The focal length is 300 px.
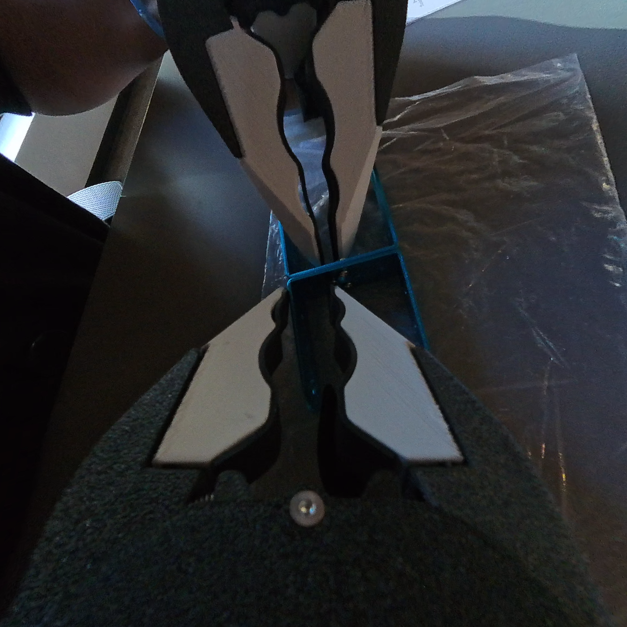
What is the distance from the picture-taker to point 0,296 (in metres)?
0.18

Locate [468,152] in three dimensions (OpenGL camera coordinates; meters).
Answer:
(0.086, 0.090, -0.169)

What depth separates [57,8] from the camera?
0.678 feet

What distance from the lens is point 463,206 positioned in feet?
0.53

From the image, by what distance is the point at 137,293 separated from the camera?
0.21 m

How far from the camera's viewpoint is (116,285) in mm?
214

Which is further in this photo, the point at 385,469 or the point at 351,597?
the point at 385,469

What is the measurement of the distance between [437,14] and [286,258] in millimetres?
205

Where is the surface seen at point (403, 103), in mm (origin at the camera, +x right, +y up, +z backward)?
(57, 133, -191)

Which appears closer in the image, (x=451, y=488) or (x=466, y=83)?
(x=451, y=488)

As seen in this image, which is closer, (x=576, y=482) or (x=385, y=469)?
(x=385, y=469)

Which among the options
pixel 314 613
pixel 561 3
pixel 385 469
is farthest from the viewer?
pixel 561 3

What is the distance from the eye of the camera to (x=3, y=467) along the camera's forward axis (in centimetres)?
16.8

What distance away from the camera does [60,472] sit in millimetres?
179

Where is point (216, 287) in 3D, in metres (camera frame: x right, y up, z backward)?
(-0.063, 0.016, -0.189)

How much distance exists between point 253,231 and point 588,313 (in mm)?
180

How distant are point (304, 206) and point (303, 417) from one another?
0.13 m

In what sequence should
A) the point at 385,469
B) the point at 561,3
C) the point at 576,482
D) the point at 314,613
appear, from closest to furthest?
the point at 314,613, the point at 385,469, the point at 576,482, the point at 561,3

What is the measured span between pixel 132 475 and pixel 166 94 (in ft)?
1.05

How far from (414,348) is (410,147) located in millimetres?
142

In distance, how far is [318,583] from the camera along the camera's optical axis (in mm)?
42

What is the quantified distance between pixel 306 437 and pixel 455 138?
185 mm

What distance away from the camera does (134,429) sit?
68 mm
